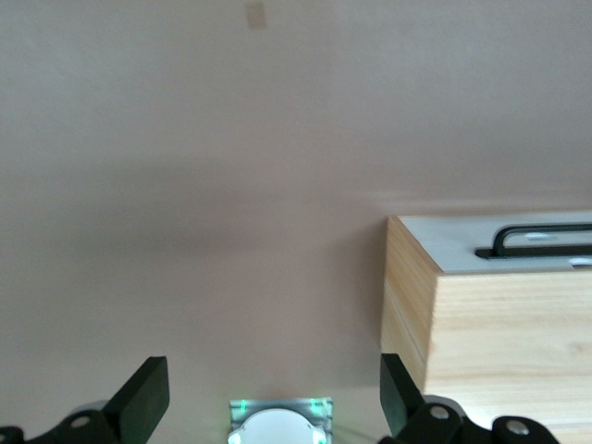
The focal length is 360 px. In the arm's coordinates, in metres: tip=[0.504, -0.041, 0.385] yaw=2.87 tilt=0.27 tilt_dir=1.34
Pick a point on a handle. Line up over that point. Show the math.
Handle: at (500, 250)
Going straight down, the gripper lands at: (288, 175)
Gap right in the image ≈ 0.239 m
Gap up in the image ≈ -0.053 m
Image right, in the arm's axes = (cos(yaw), sin(yaw)) = (cos(2.87), sin(2.87)) = (-0.963, 0.268)
Image up, in the arm's axes = (-sin(yaw), cos(yaw)) = (-0.268, -0.963)
Move = gap right * image right + gap up * image up = 0.239 * (-0.963, 0.268) + (-0.053) * (-0.268, -0.963) = (-0.216, 0.115) m
Goal = tip + move = (0.504, -0.041) + (-0.216, 0.115) = (0.288, 0.074) m
Distance to move = sqrt((-0.216)^2 + 0.115^2) = 0.245 m
Lined up already (within 0.02 m)? 0.245 >= 0.02, so no
